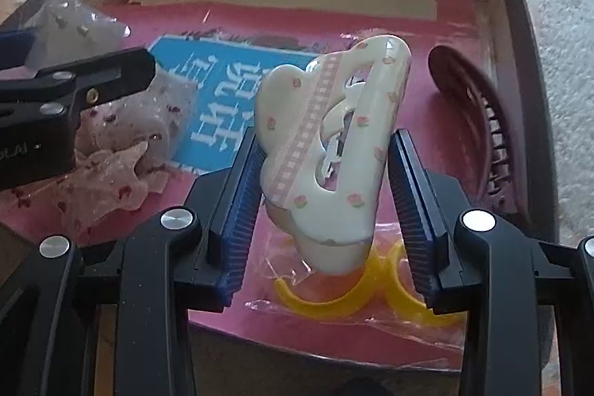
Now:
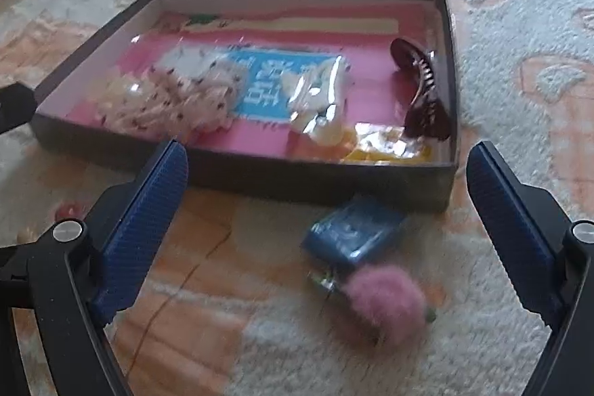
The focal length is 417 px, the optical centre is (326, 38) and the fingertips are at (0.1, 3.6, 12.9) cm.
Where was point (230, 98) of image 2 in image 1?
[161, 144]
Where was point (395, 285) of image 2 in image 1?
out of view
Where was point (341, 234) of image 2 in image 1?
out of view
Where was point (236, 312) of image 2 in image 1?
out of view
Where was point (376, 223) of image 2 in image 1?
out of view
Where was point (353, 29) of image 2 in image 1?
[369, 9]
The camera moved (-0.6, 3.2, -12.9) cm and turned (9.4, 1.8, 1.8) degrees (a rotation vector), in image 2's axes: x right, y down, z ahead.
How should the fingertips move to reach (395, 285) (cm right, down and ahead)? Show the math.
Same point in image 1: out of view, so can't triangulate
Depth by eye ≈ 14.1 cm
Right of the camera ≈ 2.7 cm
Down from the camera ≈ 9.7 cm
From the fingertips = (right, down, depth) - fingertips = (2.7, 9.7, 14.1) - (0.1, 3.6, 12.9) = (2.6, 6.1, 1.2) cm
Would closing now pinch that exact spot? no
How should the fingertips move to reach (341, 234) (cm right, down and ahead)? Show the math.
Same point in image 1: out of view, so can't triangulate
Depth by eye ≈ 17.3 cm
Right of the camera ≈ 0.7 cm
Down from the camera ≈ 8.9 cm
From the fingertips = (right, down, depth) - fingertips = (0.7, 8.9, 17.3) - (0.1, 3.6, 12.9) = (0.6, 5.3, 4.4) cm
Would closing now pinch that exact spot? no
